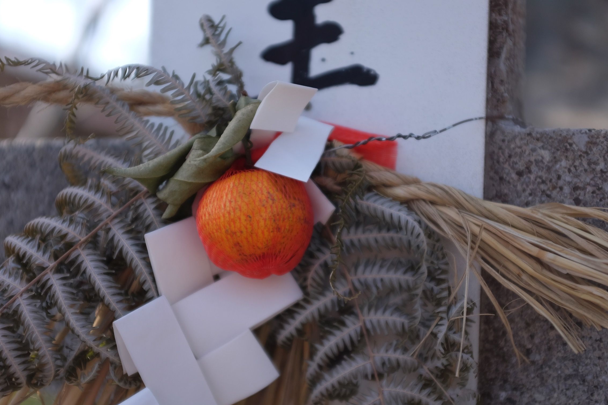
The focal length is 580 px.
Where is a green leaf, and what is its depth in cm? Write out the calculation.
Location: (208, 158)
Edge pixels: (163, 216), (259, 100)
Size in pixels = sqrt((259 - 163)^2 + (216 - 100)^2) = 151 px
Physical size: about 6.1 cm
Distance from the camera = focal length * physical size / size in pixels = 580 * 6.1 / 151 = 23.4 cm
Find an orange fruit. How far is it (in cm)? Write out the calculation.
Location: (255, 222)
Edge pixels: (196, 211), (311, 233)
Size in pixels = sqrt((311 - 196)^2 + (233 - 211)^2) = 117 px
Physical size: about 4.6 cm
Distance from the camera = focal length * physical size / size in pixels = 580 * 4.6 / 117 = 22.8 cm
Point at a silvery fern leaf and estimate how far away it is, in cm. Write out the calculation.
Location: (169, 87)
Edge pixels: (118, 66), (210, 110)
Size in pixels = sqrt((210 - 118)^2 + (110 - 66)^2) = 102 px
Physical size: about 4.5 cm
Distance from the camera = focal length * physical size / size in pixels = 580 * 4.5 / 102 = 25.6 cm
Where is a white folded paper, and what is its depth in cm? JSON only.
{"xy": [167, 363], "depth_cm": 24.2}
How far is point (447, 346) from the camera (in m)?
0.252
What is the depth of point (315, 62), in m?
0.296
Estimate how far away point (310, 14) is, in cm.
29.8
